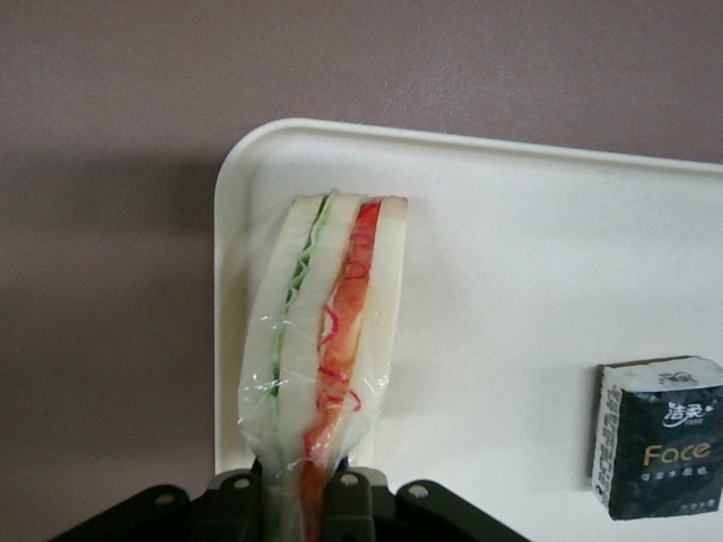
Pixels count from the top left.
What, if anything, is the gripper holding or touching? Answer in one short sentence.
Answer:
It is holding the lower end of a sandwich in clear plastic wrap.
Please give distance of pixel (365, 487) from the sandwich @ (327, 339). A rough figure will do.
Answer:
43 mm.
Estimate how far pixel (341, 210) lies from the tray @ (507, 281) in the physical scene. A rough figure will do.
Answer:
77 mm.
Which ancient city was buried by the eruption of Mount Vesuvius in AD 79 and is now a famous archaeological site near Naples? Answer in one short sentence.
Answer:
The city was Pompeii.
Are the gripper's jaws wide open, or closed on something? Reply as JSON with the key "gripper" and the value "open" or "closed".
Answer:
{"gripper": "closed"}
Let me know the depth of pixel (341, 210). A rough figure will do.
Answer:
161 mm.
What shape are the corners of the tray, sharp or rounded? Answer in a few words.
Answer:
Rounded corners
